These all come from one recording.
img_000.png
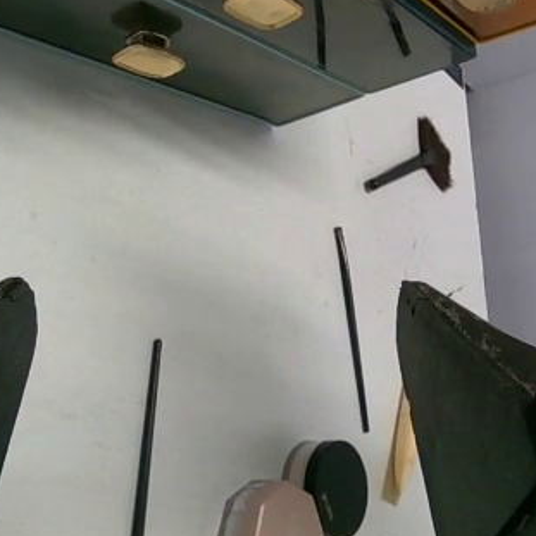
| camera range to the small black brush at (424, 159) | 70.7 cm |
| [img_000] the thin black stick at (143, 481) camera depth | 35.5 cm |
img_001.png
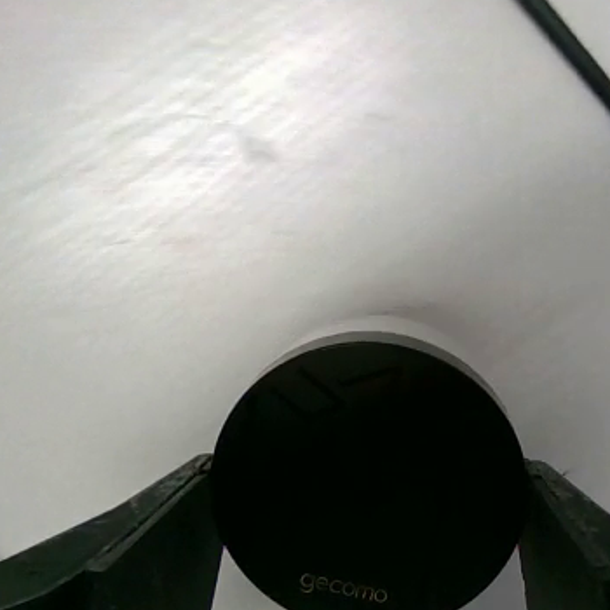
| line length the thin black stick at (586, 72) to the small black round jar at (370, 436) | 11.1 cm |
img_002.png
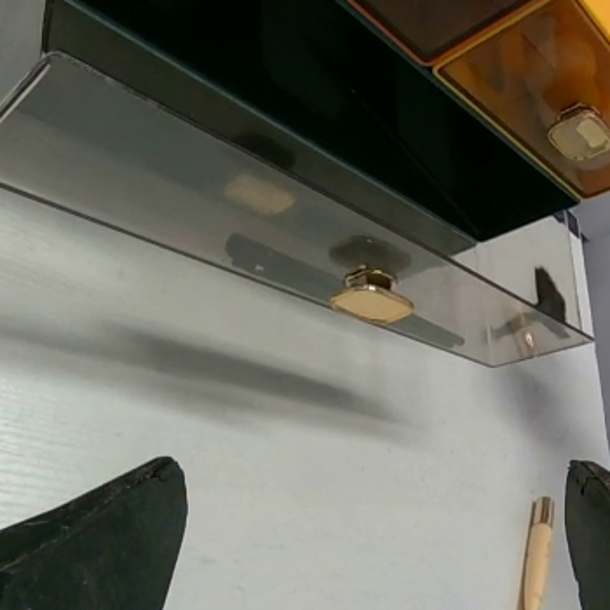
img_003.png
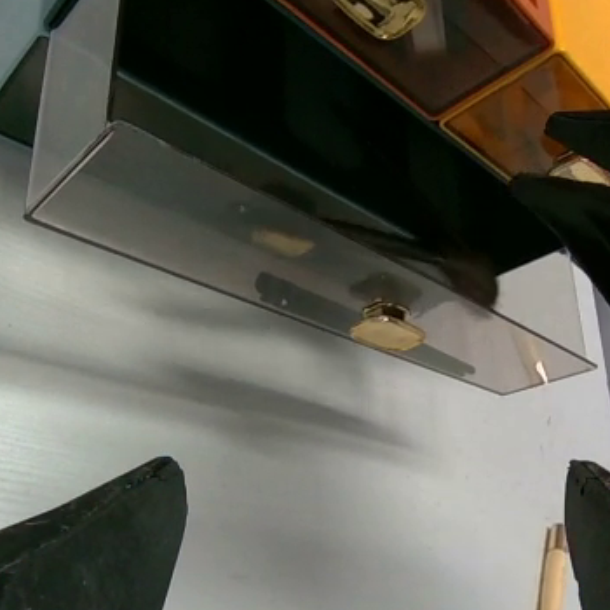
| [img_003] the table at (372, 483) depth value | 48.1 cm |
